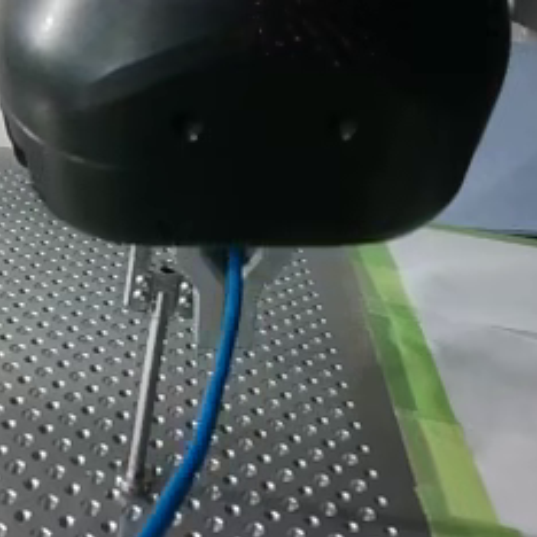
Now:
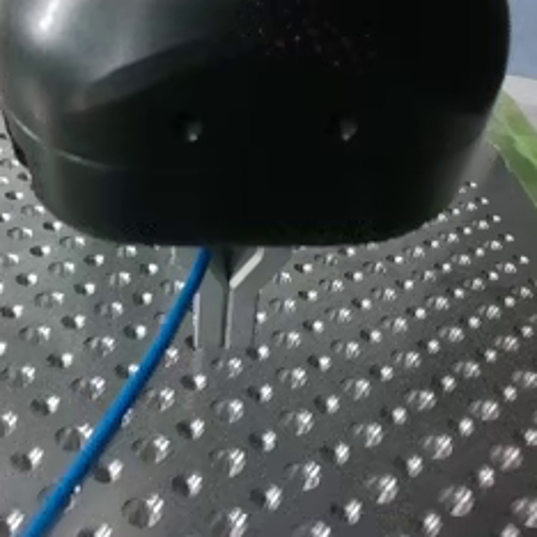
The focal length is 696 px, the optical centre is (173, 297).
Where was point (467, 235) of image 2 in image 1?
[329, 449]
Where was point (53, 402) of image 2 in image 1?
out of view
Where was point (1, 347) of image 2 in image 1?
out of view
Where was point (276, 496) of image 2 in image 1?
out of view
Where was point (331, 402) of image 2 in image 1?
out of view
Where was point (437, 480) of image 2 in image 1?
out of view
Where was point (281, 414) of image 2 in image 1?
out of view
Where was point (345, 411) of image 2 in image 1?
out of view
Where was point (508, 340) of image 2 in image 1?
out of view
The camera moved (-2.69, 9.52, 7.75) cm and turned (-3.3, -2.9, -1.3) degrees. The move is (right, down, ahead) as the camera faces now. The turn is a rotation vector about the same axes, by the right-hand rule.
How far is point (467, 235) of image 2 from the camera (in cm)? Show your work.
Match in image 1: (329, 449)
Lens distortion: small
Without the rotation = (329, 449) rotated by (3.3, 2.9, 1.3) degrees = (361, 413)
Shift in y = 413 - 235 = 178 px
Pixels from centre = 413 - 297 = 116 px
Depth = (focal length * move down - pixels from centre * move ahead) / shift = (696 * 9.52 - 116 * 7.75) / 178 = (6625.92 - 899) / 178 = 5726.92 / 178 = 32.2 cm
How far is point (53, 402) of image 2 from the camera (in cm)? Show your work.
Match in image 1: out of view, so can't triangulate
Depth by eye ~ 19.0 cm
